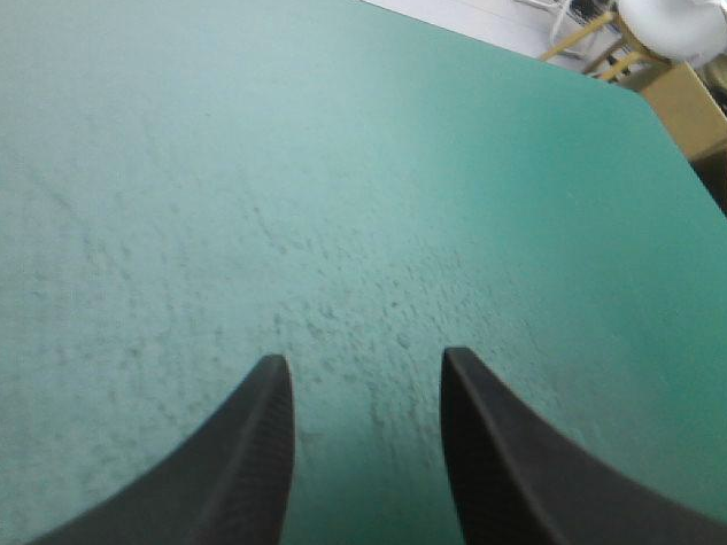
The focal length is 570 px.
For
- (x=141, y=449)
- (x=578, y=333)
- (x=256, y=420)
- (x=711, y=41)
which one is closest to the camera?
(x=256, y=420)

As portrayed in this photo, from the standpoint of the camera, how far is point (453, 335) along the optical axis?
0.375 m

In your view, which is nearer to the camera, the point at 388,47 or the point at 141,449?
the point at 141,449

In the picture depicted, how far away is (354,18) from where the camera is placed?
537 millimetres

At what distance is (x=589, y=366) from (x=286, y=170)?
26.8cm

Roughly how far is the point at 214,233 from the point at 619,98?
2.424ft

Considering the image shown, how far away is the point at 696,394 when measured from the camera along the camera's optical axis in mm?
498

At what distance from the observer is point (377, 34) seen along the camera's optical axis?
1.784ft

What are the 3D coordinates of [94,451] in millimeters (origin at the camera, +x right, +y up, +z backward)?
(-107, -71, -232)

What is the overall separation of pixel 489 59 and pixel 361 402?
49.9 cm

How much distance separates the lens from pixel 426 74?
0.556 meters

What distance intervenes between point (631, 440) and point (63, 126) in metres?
0.418

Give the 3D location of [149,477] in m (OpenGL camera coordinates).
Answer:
(-0.028, -0.027, -0.077)

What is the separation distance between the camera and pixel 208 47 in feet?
1.306

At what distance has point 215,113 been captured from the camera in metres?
0.368

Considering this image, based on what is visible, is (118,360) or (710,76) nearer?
(118,360)

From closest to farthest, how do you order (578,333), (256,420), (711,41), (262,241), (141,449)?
(256,420) → (141,449) → (262,241) → (578,333) → (711,41)

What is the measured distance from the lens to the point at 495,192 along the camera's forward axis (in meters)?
0.502

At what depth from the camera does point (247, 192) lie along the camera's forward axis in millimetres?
347

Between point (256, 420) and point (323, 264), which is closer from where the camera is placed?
point (256, 420)

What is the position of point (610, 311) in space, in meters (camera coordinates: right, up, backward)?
(0.212, -0.033, -0.495)

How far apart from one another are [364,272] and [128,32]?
218mm

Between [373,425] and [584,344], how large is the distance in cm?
21.8
